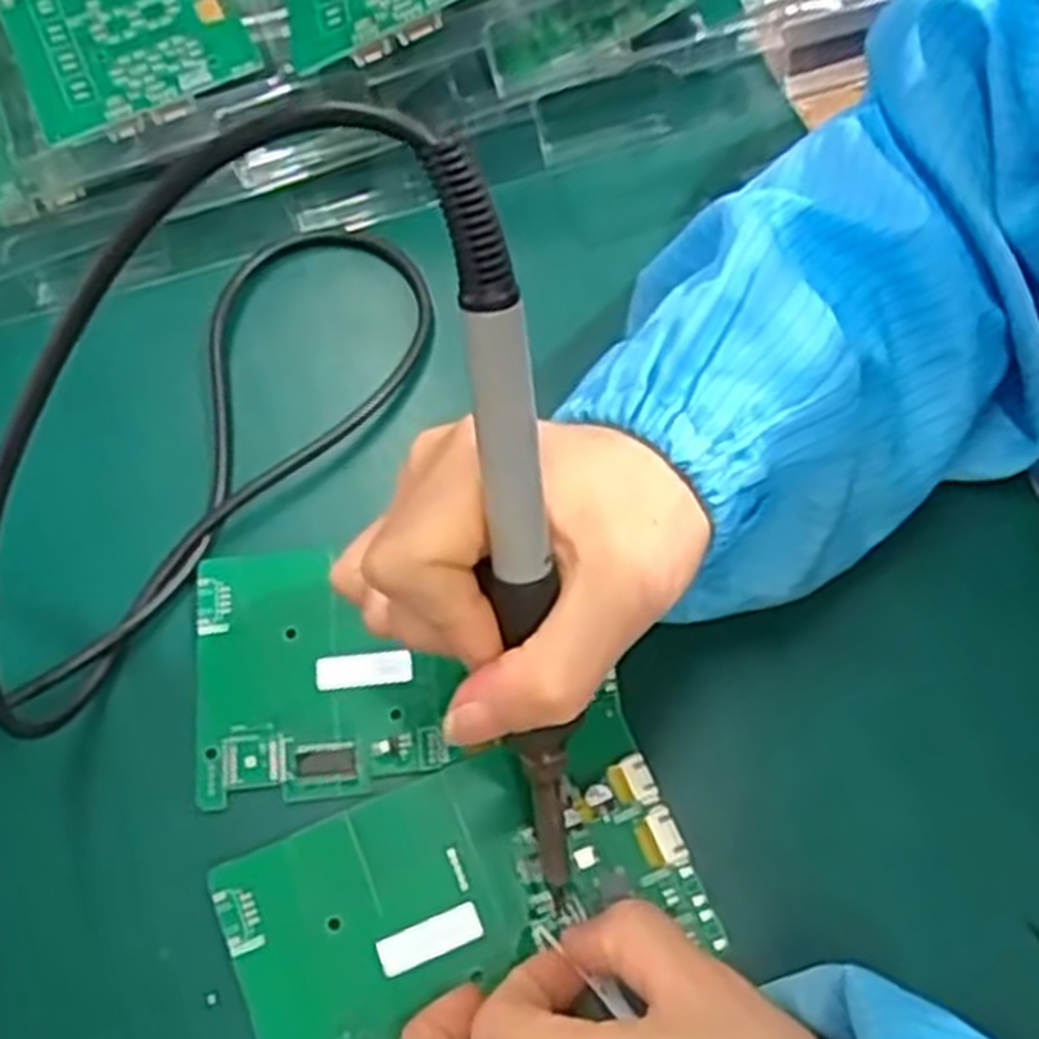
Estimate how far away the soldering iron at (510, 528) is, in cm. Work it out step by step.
Edge pixels: (458, 140), (567, 916)
True span across the line of sight: about 18.6 cm
Span in pixels = sqrt((567 - 458)^2 + (916 - 140)^2) = 784 px
Focal length: about 1120 px
Depth = focal length * true span / span in pixels = 1120 * 18.6 / 784 = 26.6 cm
